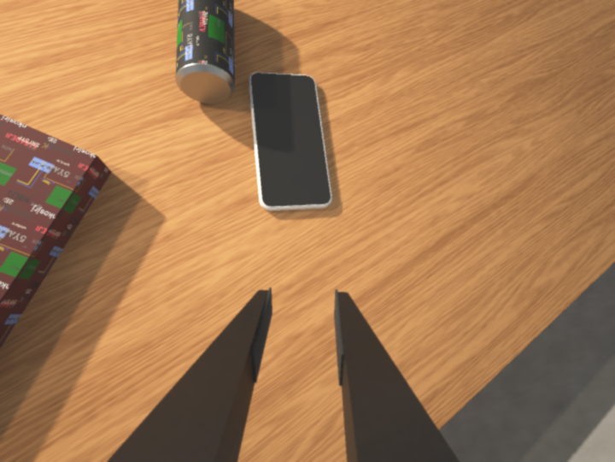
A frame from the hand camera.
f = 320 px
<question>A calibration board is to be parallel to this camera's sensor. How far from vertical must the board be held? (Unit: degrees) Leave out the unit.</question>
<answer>71</answer>
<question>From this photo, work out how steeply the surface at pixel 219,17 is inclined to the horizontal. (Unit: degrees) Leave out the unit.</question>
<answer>29</answer>
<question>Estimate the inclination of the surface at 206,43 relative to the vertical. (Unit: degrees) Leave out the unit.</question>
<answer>86</answer>
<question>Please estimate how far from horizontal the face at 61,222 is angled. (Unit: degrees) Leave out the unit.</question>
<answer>90</answer>
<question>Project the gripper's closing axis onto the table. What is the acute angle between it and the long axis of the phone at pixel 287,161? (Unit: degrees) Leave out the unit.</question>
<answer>81</answer>
